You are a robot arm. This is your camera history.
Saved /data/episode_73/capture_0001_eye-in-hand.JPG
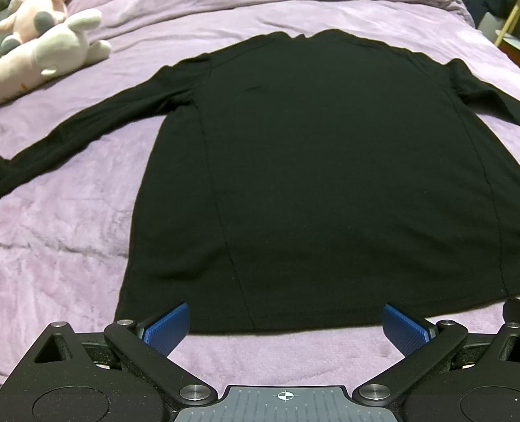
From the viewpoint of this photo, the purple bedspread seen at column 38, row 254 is 11 inches away.
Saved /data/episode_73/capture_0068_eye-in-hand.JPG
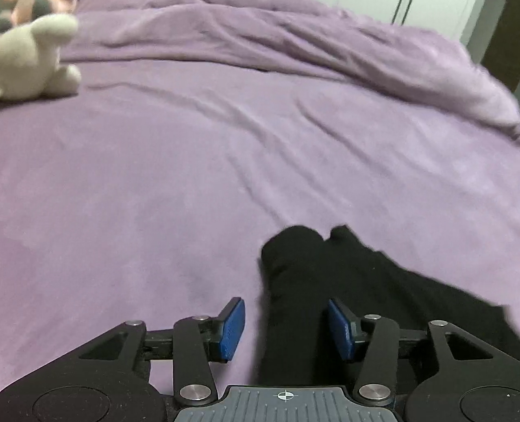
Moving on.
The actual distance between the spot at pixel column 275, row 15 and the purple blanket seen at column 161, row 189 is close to 23 inches.
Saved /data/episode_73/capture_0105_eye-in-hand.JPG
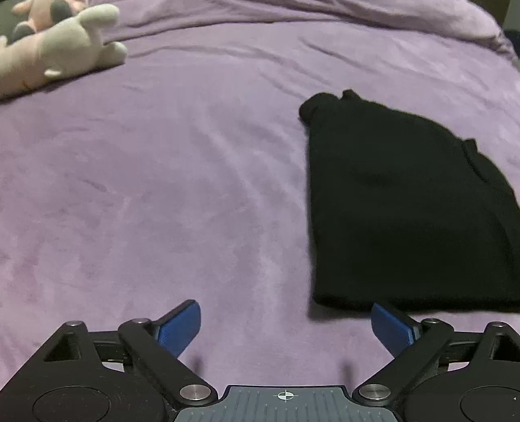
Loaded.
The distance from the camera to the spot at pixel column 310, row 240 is 10 inches.
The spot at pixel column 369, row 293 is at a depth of 7 inches.
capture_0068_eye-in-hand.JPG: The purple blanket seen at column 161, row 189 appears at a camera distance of 11 inches.
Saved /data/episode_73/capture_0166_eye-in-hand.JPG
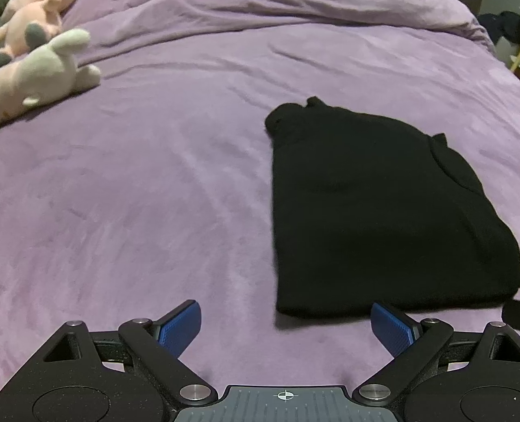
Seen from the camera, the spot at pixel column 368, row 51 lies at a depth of 23 inches.
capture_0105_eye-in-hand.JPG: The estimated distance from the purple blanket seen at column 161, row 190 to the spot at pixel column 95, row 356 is 9 inches.
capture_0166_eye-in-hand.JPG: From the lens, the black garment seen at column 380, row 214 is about 9 inches away.
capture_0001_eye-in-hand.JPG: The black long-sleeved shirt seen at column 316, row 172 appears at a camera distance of 12 inches.
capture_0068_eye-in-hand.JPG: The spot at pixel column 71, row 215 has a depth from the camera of 9 inches.
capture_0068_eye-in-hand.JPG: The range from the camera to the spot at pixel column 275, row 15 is 24 inches.
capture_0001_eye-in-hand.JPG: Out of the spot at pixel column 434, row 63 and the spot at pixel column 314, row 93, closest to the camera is the spot at pixel column 314, row 93.
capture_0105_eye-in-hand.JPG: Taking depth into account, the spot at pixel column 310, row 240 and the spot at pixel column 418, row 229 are 3 inches apart.
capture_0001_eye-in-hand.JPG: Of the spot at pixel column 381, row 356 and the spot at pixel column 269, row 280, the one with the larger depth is the spot at pixel column 269, row 280.
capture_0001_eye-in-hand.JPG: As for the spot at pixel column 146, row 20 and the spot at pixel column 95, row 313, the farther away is the spot at pixel column 146, row 20.
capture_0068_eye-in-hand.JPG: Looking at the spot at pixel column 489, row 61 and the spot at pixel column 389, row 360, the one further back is the spot at pixel column 489, row 61.
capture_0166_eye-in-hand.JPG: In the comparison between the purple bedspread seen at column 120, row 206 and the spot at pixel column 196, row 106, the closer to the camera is the purple bedspread seen at column 120, row 206.
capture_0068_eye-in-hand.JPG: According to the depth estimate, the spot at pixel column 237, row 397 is 2 inches from the camera.
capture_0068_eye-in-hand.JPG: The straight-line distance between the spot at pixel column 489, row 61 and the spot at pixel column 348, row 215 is 150 inches.
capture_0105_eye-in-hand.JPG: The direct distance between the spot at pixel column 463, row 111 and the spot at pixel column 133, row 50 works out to 27 inches.
